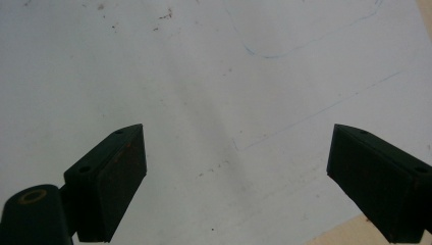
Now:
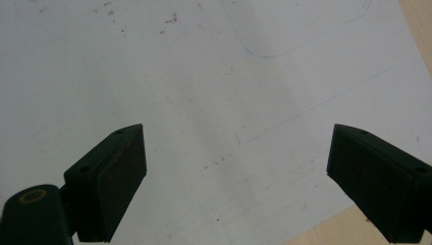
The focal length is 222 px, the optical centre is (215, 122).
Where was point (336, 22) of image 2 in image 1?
[345, 20]
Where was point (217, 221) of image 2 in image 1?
[212, 230]
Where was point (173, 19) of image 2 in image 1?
[168, 15]
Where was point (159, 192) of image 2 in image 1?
[151, 199]
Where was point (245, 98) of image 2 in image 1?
[244, 101]
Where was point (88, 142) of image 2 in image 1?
[76, 146]
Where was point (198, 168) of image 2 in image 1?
[192, 175]
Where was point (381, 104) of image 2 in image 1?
[391, 110]
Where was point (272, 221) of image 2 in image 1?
[270, 231]
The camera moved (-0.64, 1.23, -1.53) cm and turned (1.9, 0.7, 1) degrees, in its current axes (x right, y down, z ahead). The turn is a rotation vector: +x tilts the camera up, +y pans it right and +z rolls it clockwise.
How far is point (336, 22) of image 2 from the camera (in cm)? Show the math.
In image 1: (345, 20)
Lens distortion: small
With the camera's turn undone = (345, 20) rotated by (-1.9, -0.7, -1) degrees = (338, 27)
Shift in y = 27 - 22 = 5 px, too small to triangulate
Estimated depth ≈ 26.4 cm
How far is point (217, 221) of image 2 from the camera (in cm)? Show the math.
In image 1: (212, 230)
Lens distortion: small
With the camera's turn undone = (212, 230) rotated by (-1.9, -0.7, -1) degrees = (211, 239)
Shift in y = 239 - 221 = 18 px
Pixels from centre = 239 - 122 = 117 px
Depth = (focal length · move down - pixels from centre · move ahead) / shift = (222 · 1.23 - 117 · (-1.53)) / 18 = (273.06 - (-179.01)) / 18 = 452.07 / 18 = 25.1 cm
